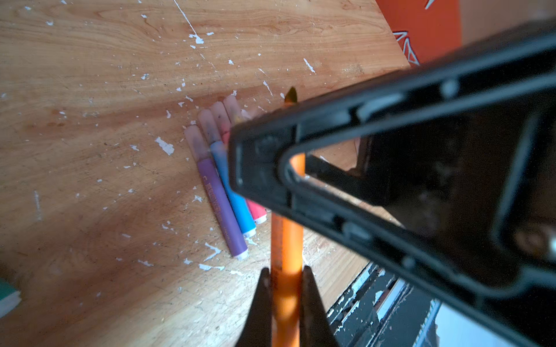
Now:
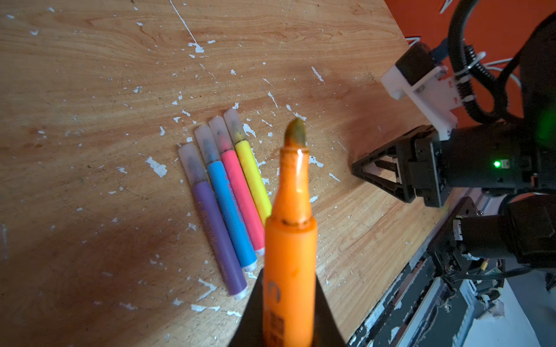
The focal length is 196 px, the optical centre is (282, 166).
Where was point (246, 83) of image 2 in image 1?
[242, 72]
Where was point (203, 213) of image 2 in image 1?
[207, 186]
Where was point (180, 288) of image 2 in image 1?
[189, 250]
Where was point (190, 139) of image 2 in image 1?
[194, 122]
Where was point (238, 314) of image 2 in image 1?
[240, 273]
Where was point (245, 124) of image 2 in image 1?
[243, 110]
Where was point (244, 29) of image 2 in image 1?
[240, 22]
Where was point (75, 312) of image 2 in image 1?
[101, 265]
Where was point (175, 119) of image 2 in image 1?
[180, 104]
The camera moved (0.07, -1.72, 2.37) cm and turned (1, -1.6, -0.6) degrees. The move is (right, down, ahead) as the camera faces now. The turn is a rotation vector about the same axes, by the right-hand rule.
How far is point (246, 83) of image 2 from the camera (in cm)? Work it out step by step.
Same point in image 1: (242, 72)
Lens distortion: small
Without the rotation = (242, 72) rotated by (-1, 1.6, 0.6) degrees = (249, 76)
Disparity in y = 76 - 83 = -7 px, too small to triangulate
Depth by eye ~ 24.3 cm
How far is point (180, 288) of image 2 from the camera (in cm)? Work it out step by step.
Same point in image 1: (189, 250)
Lens distortion: small, but non-square pixels can throw off triangulation
Depth by eye ~ 15.6 cm
